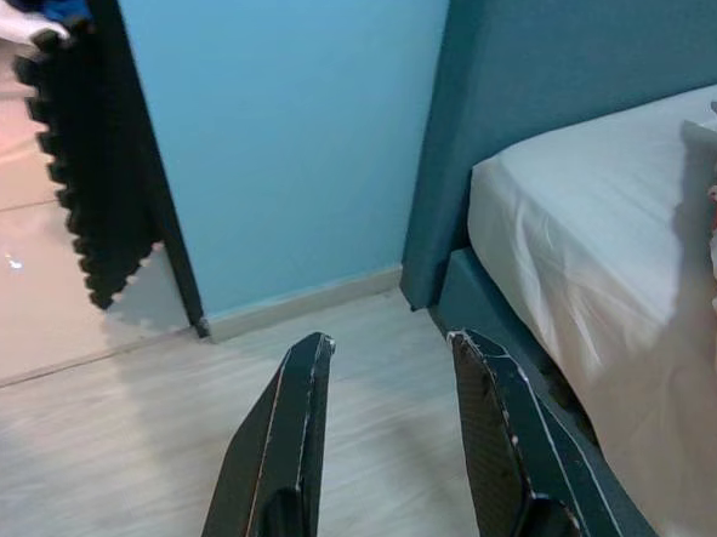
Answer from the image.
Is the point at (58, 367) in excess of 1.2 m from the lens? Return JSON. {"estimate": false}
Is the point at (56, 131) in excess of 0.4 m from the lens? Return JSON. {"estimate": true}
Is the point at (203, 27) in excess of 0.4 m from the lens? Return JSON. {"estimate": true}
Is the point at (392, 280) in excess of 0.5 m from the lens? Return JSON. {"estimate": true}
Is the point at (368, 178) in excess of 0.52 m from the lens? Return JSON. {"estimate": true}
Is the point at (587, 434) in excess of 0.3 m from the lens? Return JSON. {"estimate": true}
